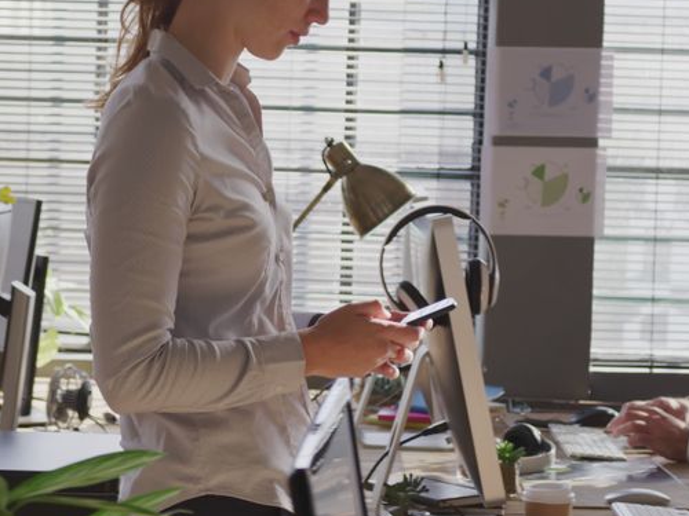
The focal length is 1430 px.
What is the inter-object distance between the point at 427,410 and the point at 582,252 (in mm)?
1124

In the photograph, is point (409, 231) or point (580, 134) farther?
point (580, 134)

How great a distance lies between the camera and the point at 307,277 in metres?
4.76

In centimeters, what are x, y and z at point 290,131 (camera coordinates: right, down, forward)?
(-18, -42, 475)

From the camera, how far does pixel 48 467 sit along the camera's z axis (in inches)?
83.6

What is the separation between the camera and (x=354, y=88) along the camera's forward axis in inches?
188

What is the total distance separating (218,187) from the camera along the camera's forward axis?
1.54 metres

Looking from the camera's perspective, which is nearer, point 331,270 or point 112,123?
point 112,123

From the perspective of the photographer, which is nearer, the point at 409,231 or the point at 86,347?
the point at 409,231

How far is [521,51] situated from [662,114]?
1.93ft

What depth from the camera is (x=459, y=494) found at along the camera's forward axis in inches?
105

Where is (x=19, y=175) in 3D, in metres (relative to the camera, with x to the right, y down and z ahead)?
(-1.07, -0.27, 4.65)

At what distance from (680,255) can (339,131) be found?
119 centimetres

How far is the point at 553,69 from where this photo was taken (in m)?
4.54

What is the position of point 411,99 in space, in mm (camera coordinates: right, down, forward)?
(220, -526, 4783)

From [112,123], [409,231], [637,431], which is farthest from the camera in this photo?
[637,431]

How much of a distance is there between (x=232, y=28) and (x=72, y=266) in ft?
10.2

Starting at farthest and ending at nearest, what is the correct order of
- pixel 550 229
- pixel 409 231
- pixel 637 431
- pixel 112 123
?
pixel 550 229 > pixel 637 431 > pixel 409 231 > pixel 112 123

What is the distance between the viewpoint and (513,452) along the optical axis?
2805 millimetres

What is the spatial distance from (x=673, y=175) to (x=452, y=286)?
280 cm

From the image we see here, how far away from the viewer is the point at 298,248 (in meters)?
4.79

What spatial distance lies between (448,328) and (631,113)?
2.76 m

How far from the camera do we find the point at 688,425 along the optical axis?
3.30 meters
